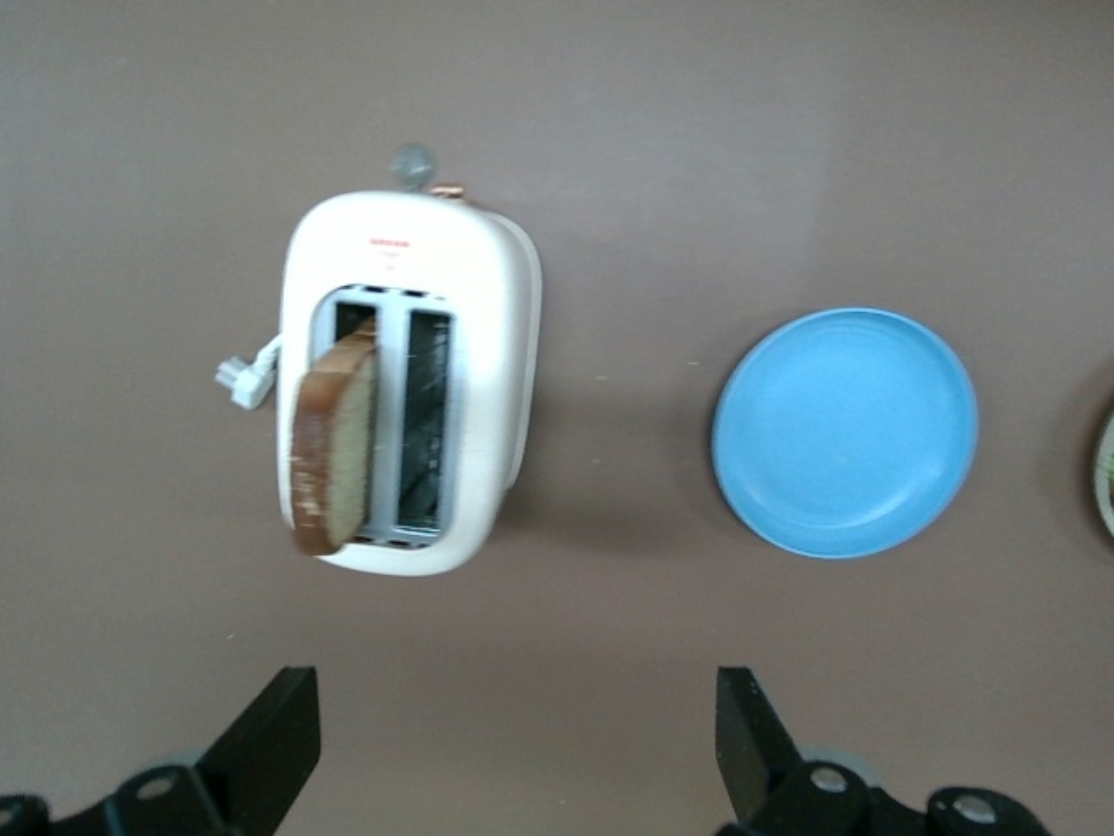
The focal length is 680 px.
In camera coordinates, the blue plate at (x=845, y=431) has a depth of 53.3 cm.
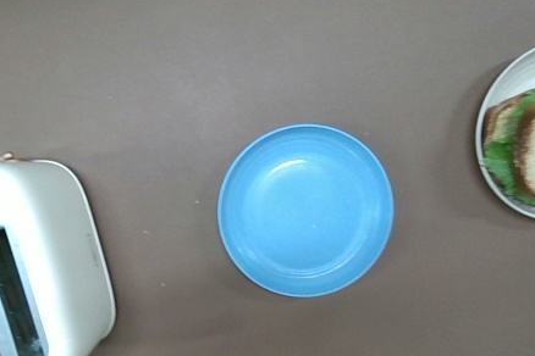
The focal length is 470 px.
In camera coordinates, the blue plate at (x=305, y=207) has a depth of 55.7 cm.
